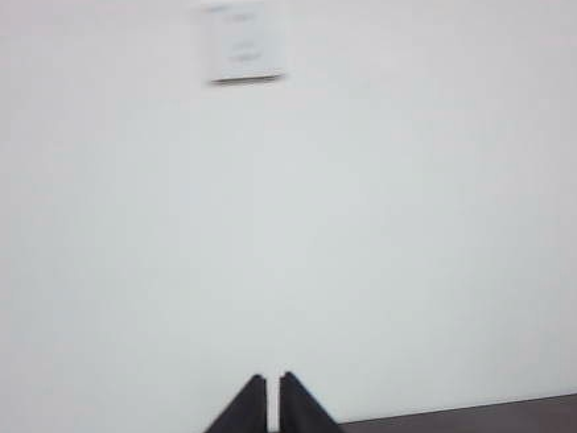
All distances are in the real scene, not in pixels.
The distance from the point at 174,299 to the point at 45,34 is 34.5cm.
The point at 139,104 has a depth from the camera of 72.7cm.
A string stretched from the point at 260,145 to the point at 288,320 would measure 22.7cm.
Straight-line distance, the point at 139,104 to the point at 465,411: 59.7cm.
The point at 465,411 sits 83.0cm from the camera.
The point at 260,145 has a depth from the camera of 75.4cm.
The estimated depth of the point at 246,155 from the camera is 75.1cm.
